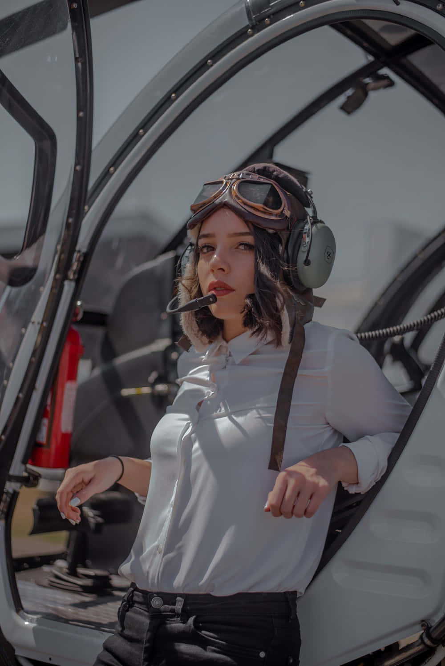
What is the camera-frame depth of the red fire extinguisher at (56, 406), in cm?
323.8
